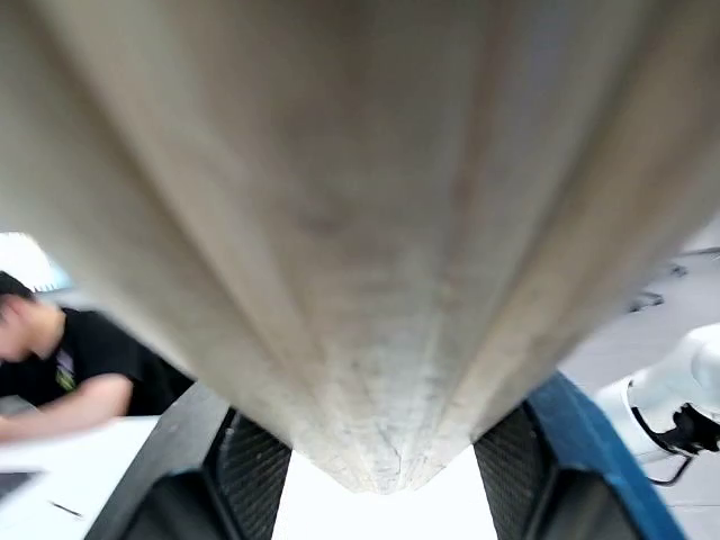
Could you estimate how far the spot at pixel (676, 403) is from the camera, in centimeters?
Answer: 27.6 cm.
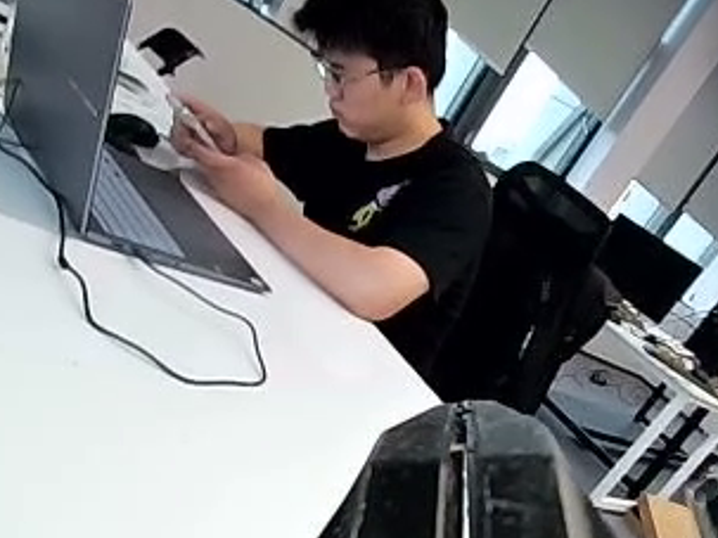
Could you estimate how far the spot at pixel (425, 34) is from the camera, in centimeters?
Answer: 117.5 cm.
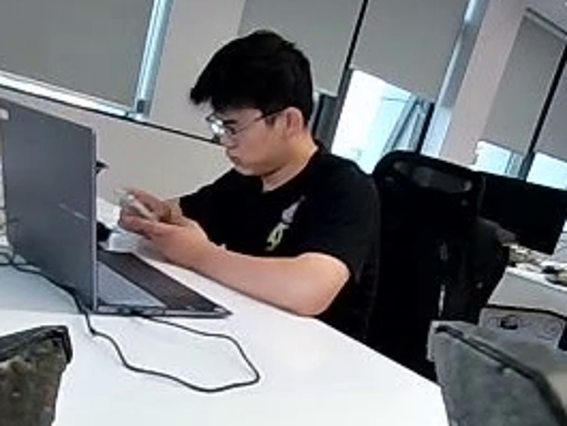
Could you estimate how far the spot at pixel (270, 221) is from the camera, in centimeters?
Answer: 132.9 cm.
